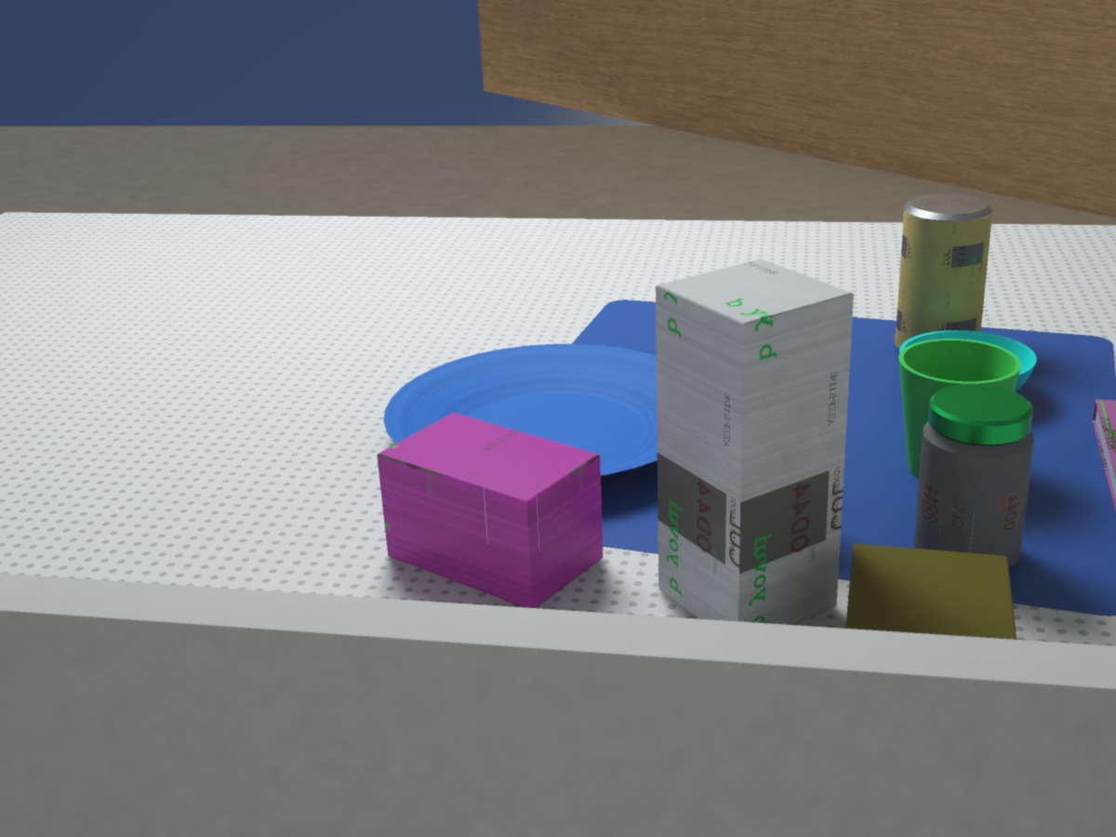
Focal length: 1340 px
Looking at this photo, is the surface at (487,410) farther from the camera than the jar at pixel (975,471)? -> Yes.
Length of the straight line joining the can at pixel (942,265) and the box at pixel (492,508)? Answer in cm. Tell me briefly. -> Around 46.2 cm.
Does the camera see the box at pixel (492,508) at a greater distance than the surface at (85,364)? -> No.
Is the can at pixel (942,265) less than 70 cm from the camera? -> No.
Which sits further from the lens, the surface at (623,324) or the surface at (875,596)? Answer in a sentence. -> The surface at (623,324) is further away.
